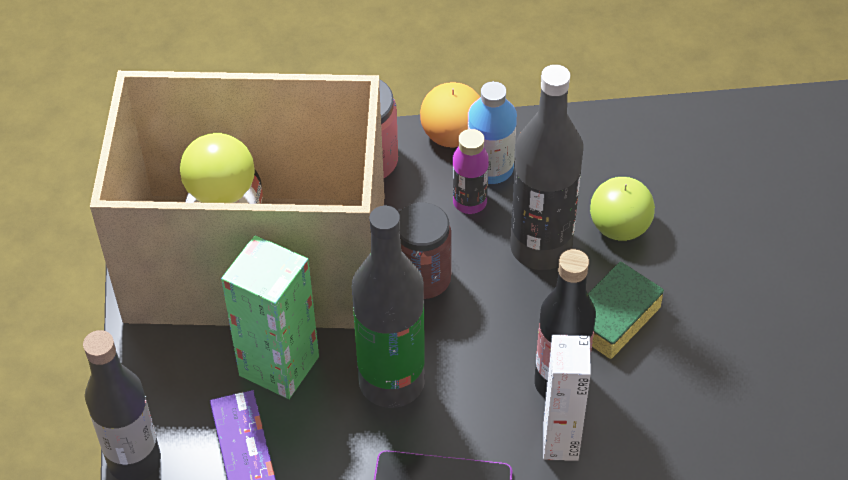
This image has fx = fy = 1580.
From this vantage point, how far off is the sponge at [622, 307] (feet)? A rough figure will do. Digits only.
6

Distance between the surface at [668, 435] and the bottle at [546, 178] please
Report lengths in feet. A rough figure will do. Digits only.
1

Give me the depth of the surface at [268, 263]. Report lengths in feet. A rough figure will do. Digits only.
6

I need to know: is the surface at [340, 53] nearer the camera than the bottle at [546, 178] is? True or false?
false

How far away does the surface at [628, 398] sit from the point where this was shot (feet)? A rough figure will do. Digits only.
6

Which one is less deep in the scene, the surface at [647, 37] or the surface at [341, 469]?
surface at [341, 469]

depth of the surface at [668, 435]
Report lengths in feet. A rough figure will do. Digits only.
6

